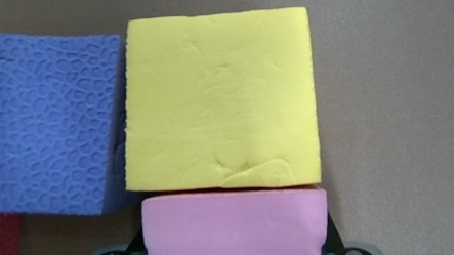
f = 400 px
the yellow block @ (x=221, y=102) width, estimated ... 2.4 in
